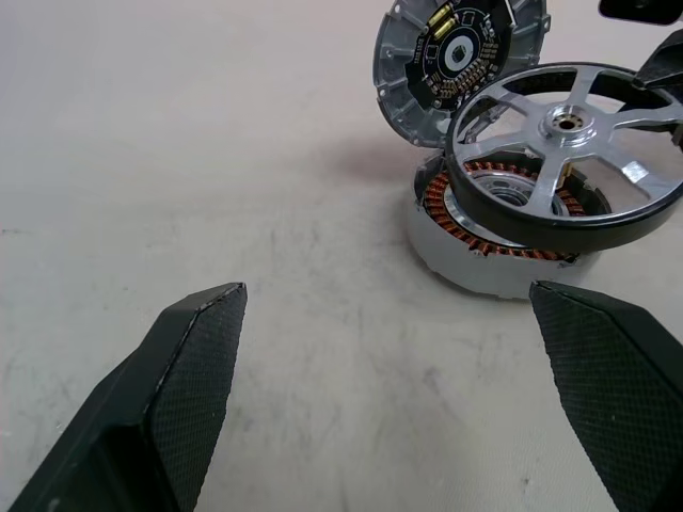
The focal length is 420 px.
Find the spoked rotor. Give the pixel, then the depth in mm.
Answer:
[566, 161], 136 mm

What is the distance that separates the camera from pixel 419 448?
5.04 inches

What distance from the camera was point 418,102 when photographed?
17.8 centimetres

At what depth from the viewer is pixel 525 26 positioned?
0.564 feet

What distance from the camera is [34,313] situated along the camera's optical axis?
0.516 feet

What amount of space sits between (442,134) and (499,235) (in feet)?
0.220

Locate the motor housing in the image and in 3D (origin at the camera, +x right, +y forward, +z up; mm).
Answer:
(482, 233), at (52, 155, 10)

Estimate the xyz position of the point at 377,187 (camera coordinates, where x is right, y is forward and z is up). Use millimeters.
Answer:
(19, 218, 37)

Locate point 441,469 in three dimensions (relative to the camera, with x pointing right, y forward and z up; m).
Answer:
(0.030, 0.124, -0.063)

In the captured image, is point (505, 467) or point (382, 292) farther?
point (382, 292)

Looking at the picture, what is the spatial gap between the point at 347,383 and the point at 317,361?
0.044 feet

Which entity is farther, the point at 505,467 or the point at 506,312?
the point at 506,312

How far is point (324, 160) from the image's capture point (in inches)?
9.09

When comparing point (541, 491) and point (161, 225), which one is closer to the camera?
point (541, 491)

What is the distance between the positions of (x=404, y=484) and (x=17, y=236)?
0.621ft

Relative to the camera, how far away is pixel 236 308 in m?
0.098

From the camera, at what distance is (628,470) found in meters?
0.068

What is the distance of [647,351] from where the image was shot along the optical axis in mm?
66

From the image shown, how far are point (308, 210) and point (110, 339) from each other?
10.1 cm
